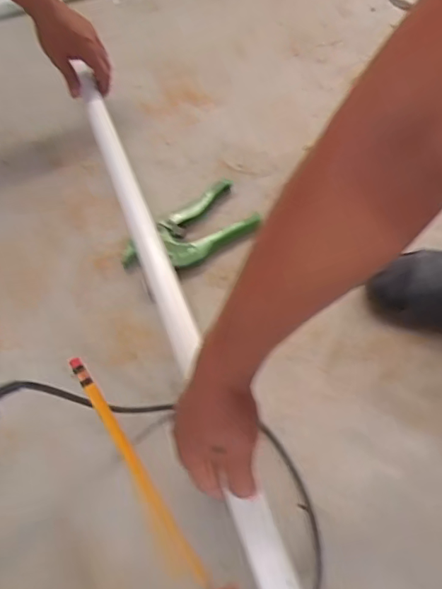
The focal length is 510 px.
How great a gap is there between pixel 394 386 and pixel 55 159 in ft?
2.044

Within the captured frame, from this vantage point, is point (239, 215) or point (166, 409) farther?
point (239, 215)

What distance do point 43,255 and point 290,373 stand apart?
14.67 inches

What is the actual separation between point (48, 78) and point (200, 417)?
2.761 feet

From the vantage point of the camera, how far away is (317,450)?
1.772ft

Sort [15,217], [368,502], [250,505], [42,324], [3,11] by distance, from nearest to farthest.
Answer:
1. [250,505]
2. [368,502]
3. [42,324]
4. [15,217]
5. [3,11]

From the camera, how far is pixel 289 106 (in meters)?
0.953

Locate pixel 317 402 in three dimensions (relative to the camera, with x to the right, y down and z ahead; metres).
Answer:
(0.107, 0.119, 0.571)

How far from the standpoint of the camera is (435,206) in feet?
1.023

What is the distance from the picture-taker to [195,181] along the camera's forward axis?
30.70 inches

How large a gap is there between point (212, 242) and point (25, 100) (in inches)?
23.64

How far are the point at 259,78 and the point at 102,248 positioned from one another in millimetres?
513

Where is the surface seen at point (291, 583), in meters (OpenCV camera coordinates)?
(0.057, 0.235, 0.427)

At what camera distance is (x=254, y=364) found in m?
0.401

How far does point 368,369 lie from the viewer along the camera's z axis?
1.957ft

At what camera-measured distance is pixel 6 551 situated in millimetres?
485

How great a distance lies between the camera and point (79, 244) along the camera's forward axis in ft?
2.368

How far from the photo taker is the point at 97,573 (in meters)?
0.485

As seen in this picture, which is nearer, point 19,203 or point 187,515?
point 187,515

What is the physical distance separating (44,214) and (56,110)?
1.078ft

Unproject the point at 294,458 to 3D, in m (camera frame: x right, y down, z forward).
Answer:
(0.075, 0.168, 0.532)

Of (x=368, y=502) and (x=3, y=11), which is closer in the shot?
(x=368, y=502)

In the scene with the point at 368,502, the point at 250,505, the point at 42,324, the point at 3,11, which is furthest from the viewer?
the point at 3,11
